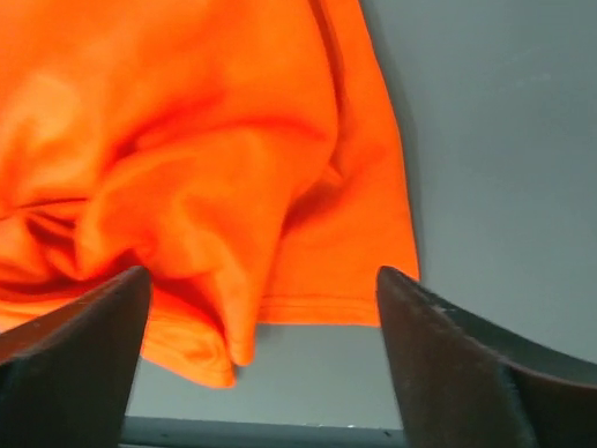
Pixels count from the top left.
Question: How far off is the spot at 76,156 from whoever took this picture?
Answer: 25.2 centimetres.

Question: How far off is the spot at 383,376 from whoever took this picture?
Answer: 26.5 centimetres.

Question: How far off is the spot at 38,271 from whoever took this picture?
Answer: 26.9 centimetres.

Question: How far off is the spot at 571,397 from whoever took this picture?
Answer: 5.7 centimetres.

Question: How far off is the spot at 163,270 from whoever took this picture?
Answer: 27.1 centimetres.

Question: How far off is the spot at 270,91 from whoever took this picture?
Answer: 23.1 centimetres.

